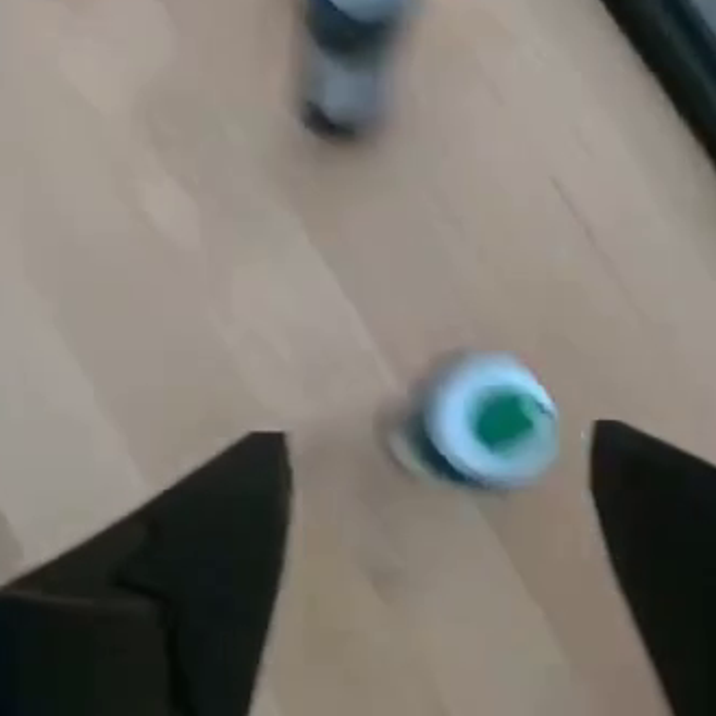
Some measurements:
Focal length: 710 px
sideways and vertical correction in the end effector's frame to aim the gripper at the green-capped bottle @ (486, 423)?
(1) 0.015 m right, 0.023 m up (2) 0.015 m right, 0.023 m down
2
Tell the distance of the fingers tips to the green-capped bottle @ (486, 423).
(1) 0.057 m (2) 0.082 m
1
